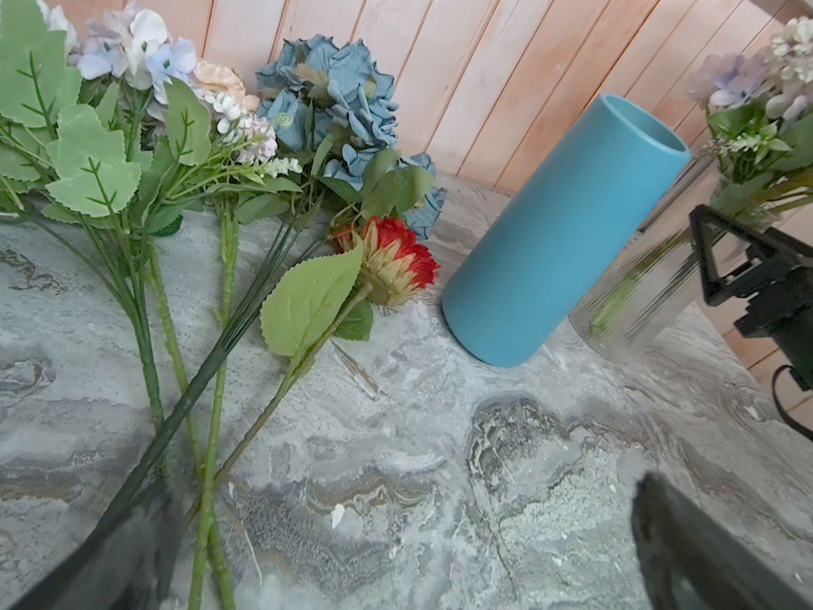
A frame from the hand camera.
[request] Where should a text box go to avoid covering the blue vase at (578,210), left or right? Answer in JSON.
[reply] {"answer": "left"}
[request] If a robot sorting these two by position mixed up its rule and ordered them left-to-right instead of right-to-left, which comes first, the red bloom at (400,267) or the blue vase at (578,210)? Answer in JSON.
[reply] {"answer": "the red bloom"}
